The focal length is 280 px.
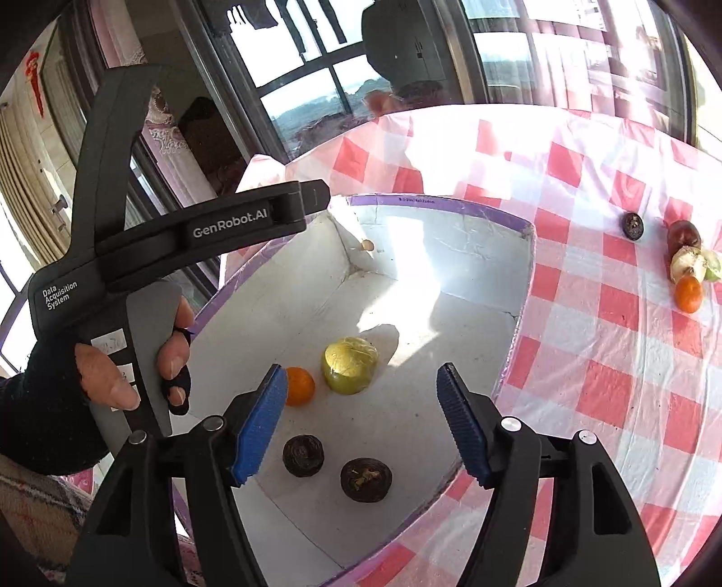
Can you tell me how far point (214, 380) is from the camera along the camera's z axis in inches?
10.77

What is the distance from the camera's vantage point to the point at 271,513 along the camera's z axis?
198 mm

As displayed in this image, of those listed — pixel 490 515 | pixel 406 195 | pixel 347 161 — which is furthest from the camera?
pixel 347 161

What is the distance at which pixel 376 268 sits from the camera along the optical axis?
36.7cm

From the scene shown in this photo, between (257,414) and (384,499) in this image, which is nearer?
(257,414)

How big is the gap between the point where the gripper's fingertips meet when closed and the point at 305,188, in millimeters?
103

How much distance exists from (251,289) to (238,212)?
0.203 metres

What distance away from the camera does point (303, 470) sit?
0.707ft

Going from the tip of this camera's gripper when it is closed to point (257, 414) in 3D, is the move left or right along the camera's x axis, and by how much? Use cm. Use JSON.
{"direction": "left", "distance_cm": 3.5}

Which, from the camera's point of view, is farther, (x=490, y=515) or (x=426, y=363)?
(x=426, y=363)

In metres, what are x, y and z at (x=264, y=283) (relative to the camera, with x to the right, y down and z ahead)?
(-0.109, -0.019, 0.298)

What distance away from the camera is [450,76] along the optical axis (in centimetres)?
33.0

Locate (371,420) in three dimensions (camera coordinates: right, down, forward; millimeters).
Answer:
(9, 112, 243)

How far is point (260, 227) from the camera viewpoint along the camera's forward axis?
0.351 feet

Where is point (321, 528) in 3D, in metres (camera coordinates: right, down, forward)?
(-0.036, 0.199, 0.180)

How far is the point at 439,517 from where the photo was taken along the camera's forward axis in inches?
6.43

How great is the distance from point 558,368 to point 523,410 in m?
0.055

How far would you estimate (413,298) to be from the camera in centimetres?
32.5

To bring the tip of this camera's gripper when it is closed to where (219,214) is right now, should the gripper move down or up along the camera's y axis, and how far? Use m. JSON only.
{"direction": "up", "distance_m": 0.070}

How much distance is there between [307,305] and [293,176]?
0.162 meters

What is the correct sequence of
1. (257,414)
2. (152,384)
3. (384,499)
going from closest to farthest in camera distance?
(257,414), (152,384), (384,499)

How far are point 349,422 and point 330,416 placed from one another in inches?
0.85

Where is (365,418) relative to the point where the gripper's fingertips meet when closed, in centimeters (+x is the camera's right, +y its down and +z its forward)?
(0.2, 7.5, 11.7)

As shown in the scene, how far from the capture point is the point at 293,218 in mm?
110

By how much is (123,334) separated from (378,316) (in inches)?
10.46

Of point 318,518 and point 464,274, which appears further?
point 464,274

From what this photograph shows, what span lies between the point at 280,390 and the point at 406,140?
42.9 centimetres
